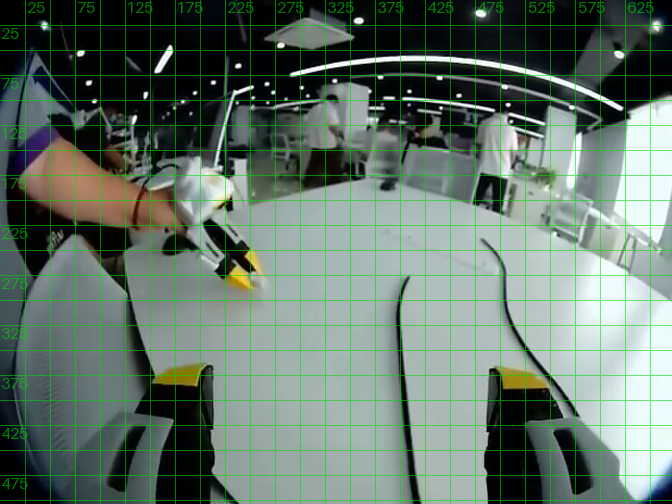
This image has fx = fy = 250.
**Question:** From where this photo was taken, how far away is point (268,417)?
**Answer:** approx. 203 mm

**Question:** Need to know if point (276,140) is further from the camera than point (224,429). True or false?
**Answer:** true

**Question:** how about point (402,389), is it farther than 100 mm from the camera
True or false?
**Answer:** true

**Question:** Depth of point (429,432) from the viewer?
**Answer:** approx. 187 mm

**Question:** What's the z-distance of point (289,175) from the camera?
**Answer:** approx. 4841 mm

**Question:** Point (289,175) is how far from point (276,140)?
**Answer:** approx. 836 mm

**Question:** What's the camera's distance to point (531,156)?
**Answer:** approx. 3890 mm

